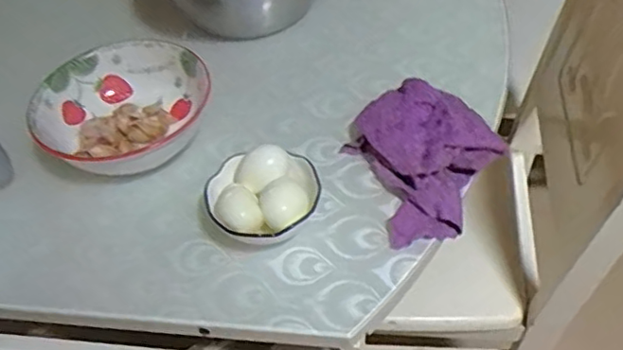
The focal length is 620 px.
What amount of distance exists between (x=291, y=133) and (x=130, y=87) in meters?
0.199

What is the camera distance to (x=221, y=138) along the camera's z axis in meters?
0.666

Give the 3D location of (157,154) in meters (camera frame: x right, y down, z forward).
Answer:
(-0.158, -0.021, 0.630)

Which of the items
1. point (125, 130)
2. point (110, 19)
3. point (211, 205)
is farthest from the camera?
point (110, 19)

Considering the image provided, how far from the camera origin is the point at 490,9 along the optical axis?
0.771 meters

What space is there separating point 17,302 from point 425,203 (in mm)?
369

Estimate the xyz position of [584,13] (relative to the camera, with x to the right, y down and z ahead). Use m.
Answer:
(0.368, -0.217, 0.829)

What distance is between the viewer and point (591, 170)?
0.731 m

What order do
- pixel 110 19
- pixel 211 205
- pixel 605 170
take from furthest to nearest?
pixel 110 19 > pixel 605 170 > pixel 211 205

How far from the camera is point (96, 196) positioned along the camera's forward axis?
619mm

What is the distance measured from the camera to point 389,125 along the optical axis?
608 mm

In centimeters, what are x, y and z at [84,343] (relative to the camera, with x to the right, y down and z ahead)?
(-23.2, 17.3, 63.1)

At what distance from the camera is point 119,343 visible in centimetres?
62.7

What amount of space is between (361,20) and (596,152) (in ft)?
1.068

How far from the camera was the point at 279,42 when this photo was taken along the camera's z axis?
0.783m

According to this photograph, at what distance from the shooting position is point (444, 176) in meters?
0.575

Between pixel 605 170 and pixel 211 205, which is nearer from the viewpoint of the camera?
pixel 211 205

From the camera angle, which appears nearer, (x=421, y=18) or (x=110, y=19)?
(x=421, y=18)

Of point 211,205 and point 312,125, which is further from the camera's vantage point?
point 312,125

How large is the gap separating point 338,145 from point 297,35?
21.2cm

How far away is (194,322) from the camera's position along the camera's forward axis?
51.2 cm

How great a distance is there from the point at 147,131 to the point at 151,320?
0.210m

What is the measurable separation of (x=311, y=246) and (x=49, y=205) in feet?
0.879
